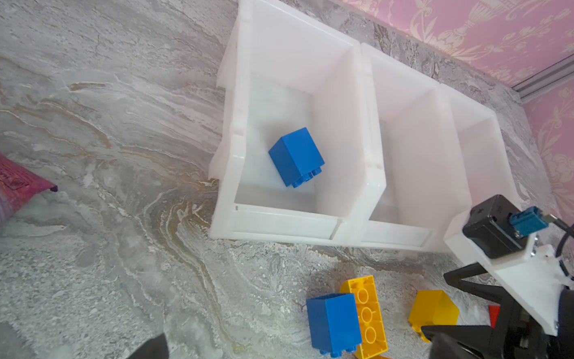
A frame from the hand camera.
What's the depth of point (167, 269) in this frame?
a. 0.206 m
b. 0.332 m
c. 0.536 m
a.
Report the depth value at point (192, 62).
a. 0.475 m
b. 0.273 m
b.
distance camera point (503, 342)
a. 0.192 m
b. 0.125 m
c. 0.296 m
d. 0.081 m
a.
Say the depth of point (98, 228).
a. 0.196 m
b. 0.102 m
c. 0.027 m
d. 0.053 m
a.
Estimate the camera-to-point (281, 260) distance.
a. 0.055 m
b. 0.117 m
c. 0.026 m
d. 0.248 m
d.
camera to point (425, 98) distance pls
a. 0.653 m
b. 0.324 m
b.
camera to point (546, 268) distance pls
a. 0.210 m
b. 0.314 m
a.
